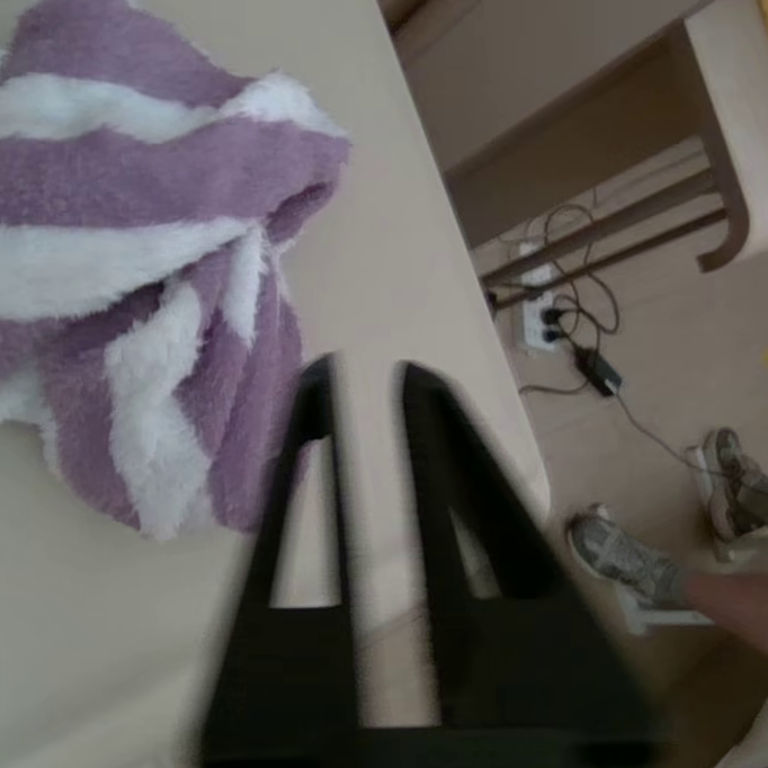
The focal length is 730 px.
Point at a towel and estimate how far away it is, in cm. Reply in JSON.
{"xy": [90, 262], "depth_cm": 18.2}
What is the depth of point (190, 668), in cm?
24.8
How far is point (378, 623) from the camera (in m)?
0.29
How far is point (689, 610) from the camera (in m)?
1.24
